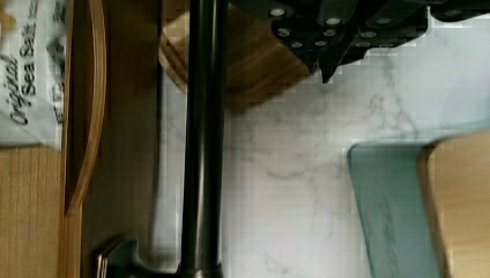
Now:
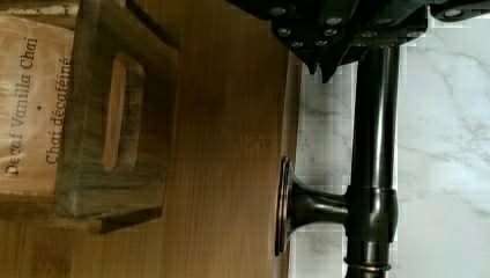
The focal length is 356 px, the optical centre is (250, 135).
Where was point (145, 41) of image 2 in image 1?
out of view
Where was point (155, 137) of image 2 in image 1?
out of view
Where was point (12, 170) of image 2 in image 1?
out of view
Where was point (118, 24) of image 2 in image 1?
out of view
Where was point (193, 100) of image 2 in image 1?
out of view
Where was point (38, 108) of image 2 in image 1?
out of view
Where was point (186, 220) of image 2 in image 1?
out of view
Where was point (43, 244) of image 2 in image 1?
out of view
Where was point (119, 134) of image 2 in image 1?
out of view
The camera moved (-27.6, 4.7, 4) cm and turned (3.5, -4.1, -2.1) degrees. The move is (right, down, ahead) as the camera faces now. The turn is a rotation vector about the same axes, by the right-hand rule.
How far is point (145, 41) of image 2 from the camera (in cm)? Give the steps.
Same point in image 1: out of view, so can't triangulate
Depth by eye ≈ 13.5 cm
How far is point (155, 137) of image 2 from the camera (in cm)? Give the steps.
Same point in image 1: out of view, so can't triangulate
Depth by eye ≈ 14.5 cm
